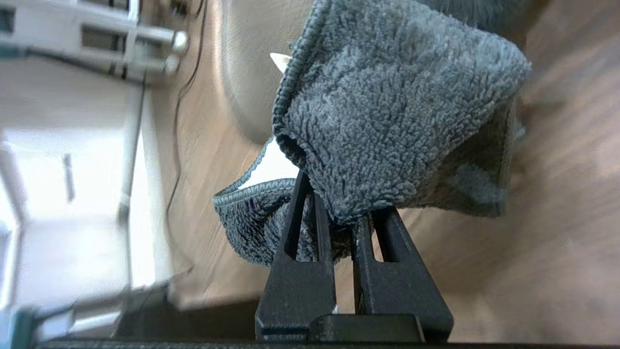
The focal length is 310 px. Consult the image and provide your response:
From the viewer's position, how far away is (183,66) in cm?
97.0

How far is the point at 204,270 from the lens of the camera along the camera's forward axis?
0.786m

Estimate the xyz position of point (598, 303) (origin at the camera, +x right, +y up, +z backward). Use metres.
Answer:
(0.162, -0.073, -0.174)

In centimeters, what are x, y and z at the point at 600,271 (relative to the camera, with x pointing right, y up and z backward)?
(16.3, -5.5, -17.4)

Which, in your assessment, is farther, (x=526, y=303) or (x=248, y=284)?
(x=248, y=284)

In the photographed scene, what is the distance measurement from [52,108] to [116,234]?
34.24 inches

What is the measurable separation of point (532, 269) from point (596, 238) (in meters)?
0.042

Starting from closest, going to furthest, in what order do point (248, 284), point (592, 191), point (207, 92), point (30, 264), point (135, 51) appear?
point (592, 191) < point (248, 284) < point (207, 92) < point (135, 51) < point (30, 264)

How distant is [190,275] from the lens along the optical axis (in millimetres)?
883

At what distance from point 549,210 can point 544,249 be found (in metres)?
0.026

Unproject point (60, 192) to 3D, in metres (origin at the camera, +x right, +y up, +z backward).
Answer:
(-1.487, -0.106, -1.831)

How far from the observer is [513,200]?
0.212 metres

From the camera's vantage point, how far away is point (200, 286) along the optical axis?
2.670 ft

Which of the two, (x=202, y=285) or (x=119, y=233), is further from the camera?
(x=119, y=233)

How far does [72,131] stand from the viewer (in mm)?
1657

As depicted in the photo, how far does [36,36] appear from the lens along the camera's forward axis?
899mm

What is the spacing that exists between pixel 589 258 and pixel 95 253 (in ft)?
7.726

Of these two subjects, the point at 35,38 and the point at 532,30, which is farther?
the point at 35,38

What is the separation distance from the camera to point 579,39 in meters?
0.182

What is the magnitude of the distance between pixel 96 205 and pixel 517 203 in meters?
2.301

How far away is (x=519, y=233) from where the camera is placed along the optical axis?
21.2 centimetres

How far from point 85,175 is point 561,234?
220.4 cm

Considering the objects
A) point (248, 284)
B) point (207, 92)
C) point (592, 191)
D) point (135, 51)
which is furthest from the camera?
point (135, 51)
